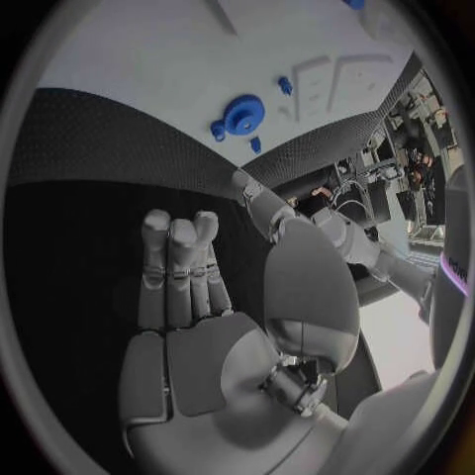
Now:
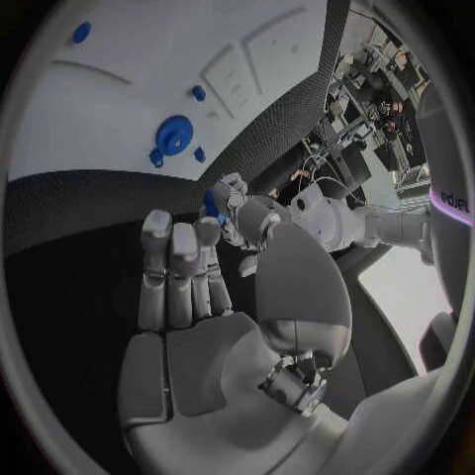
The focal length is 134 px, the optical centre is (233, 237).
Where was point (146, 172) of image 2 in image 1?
[200, 141]
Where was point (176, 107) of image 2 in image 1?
[258, 89]
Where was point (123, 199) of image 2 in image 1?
[163, 160]
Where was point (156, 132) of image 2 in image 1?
[228, 103]
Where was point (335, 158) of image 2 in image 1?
[361, 189]
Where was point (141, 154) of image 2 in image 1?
[202, 120]
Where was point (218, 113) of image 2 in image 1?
[289, 112]
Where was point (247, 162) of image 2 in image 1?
[286, 166]
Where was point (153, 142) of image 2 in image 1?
[220, 112]
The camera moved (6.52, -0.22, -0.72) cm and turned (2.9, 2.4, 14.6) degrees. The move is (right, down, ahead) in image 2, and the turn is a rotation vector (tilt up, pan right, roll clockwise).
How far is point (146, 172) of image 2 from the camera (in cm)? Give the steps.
In image 1: (200, 141)
Lens distortion: too large to triangulate
Depth ≈ 20.1 cm
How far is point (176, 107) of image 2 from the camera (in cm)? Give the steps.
In image 1: (258, 89)
Lens distortion: too large to triangulate
Depth ≈ 13.9 cm
